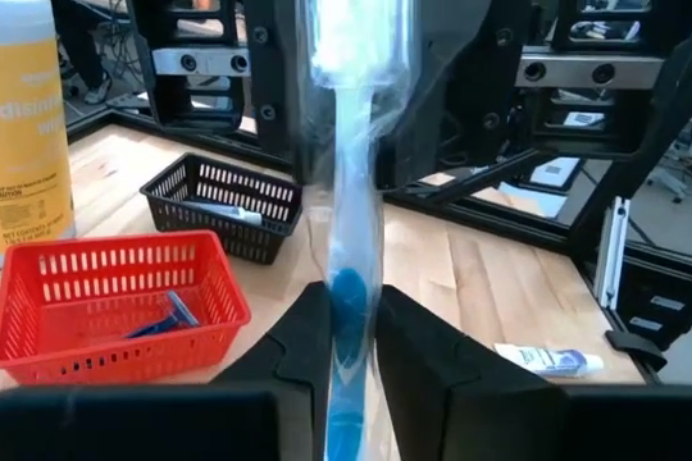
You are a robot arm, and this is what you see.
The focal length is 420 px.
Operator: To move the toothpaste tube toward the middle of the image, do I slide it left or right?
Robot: left
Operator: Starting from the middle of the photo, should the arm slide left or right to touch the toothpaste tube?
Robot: right
